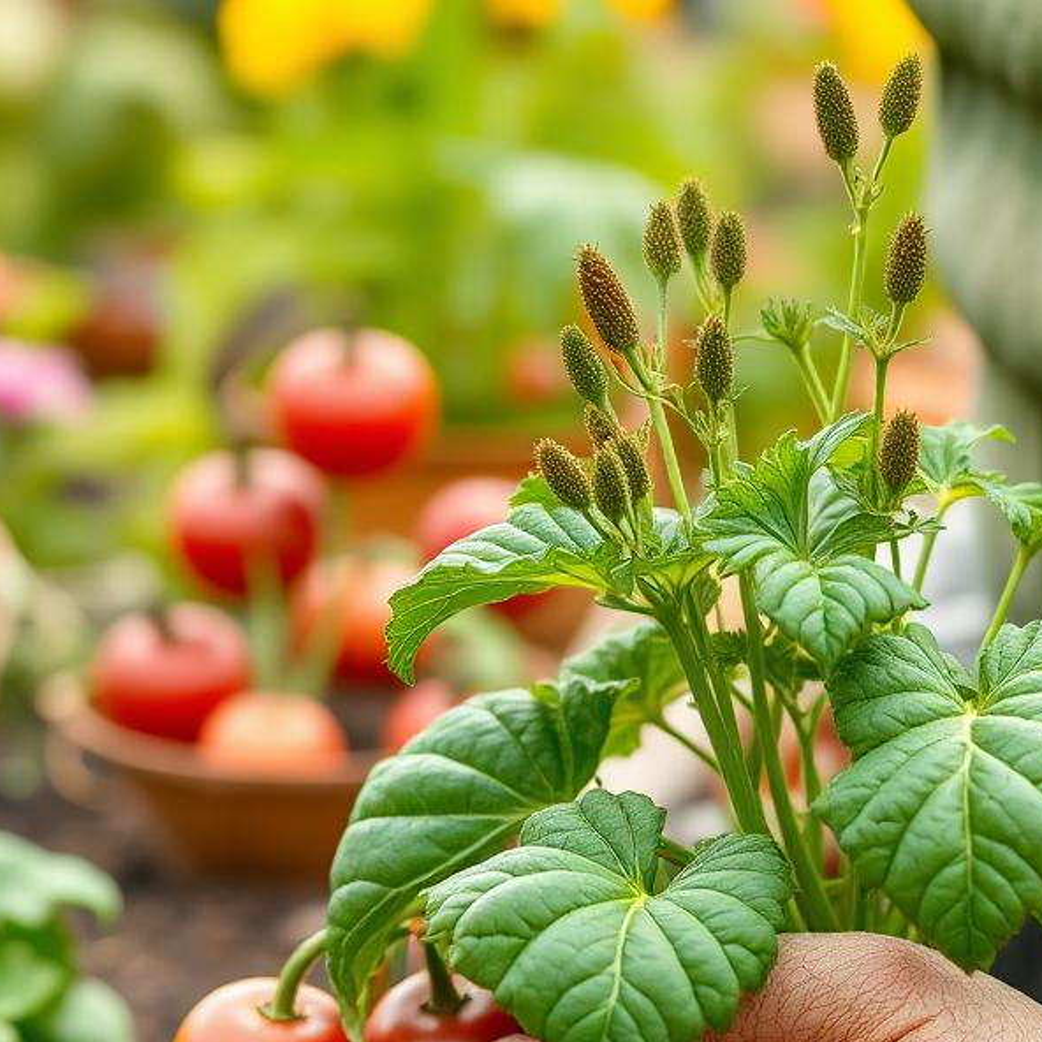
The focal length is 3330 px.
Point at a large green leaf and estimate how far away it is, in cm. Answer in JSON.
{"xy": [615, 937], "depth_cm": 104.0}
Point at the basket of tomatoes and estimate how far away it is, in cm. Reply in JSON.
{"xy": [291, 622], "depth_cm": 205.9}
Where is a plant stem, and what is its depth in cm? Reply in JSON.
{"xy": [775, 771], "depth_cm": 114.2}
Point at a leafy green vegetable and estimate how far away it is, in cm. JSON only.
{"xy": [764, 687], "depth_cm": 113.9}
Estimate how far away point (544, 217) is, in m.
2.19
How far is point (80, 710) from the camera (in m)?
2.04
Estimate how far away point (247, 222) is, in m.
2.43
